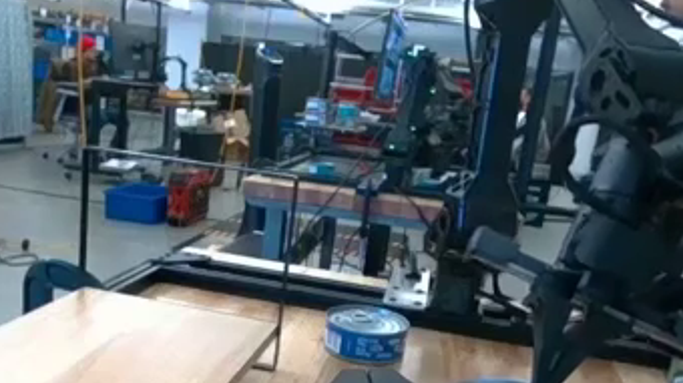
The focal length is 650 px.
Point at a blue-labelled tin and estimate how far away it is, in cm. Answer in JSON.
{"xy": [364, 335], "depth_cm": 63.3}
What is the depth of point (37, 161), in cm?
479.1
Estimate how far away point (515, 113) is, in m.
0.68
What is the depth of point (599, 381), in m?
0.66
